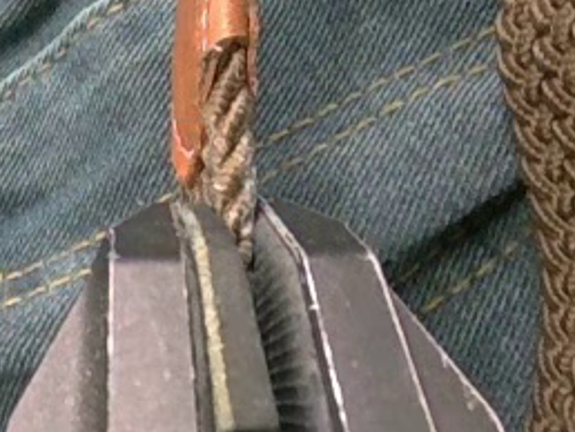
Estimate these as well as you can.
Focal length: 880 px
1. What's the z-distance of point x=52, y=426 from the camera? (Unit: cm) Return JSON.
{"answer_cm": 6.2}
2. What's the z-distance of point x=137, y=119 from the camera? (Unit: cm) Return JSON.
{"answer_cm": 13.6}
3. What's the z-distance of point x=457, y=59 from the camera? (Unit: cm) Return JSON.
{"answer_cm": 12.6}
